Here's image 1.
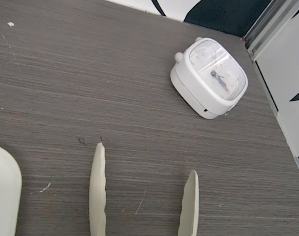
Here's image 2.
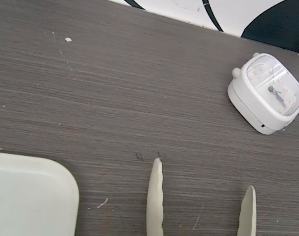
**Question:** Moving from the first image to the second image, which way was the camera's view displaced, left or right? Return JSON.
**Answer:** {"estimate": "left"}

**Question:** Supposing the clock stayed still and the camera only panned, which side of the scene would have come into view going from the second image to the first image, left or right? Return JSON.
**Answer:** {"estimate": "right"}

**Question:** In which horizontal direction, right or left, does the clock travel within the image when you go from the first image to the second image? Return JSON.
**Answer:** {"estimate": "right"}

